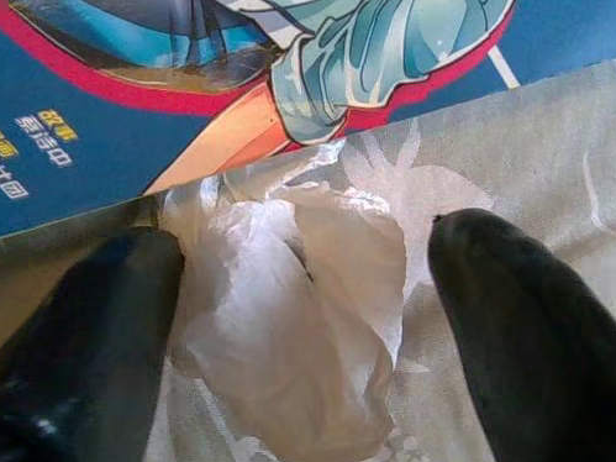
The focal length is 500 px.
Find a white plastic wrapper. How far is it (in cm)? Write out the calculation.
Position in the image: (287, 326)
Edge pixels: (270, 448), (287, 187)
Apparent span = √((287 - 270)² + (448 - 187)²) = 262 px
True span ≈ 5.6 cm
Distance = focal length · true span / apparent span = 500 · 5.6 / 262 = 10.7 cm
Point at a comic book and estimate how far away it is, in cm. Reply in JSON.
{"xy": [67, 98], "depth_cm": 8.2}
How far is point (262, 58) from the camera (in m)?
0.094
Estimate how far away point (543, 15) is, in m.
0.112
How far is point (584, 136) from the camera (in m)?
0.142
